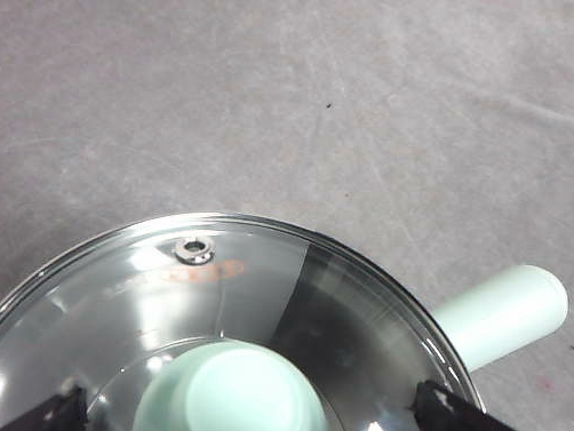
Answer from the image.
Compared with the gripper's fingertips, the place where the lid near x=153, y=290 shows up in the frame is higher.
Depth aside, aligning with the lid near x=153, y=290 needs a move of 35 mm left and 3 mm up.
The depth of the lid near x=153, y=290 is 178 mm.
